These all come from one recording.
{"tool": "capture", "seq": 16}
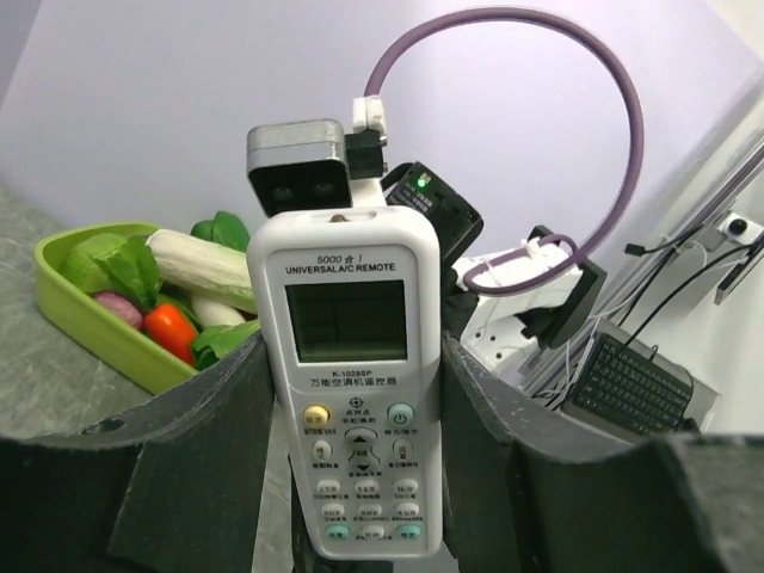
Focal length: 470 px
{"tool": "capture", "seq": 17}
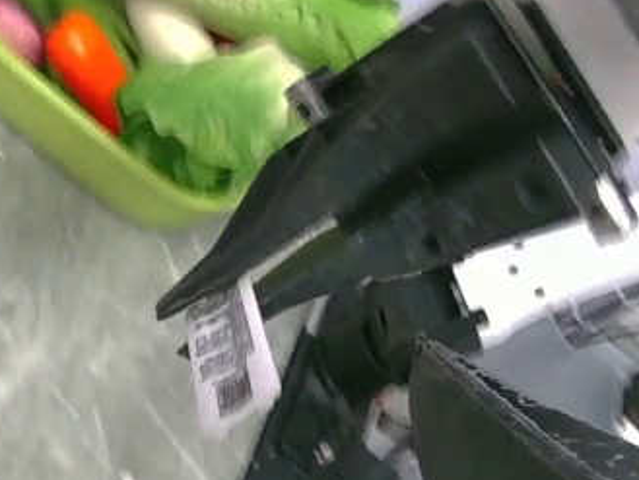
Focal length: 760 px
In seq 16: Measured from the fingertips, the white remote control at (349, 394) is 2.1 cm away.
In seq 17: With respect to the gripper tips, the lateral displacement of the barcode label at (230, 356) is 0.9 cm to the right.
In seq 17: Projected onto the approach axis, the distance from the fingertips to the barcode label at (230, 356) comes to 3.0 cm.
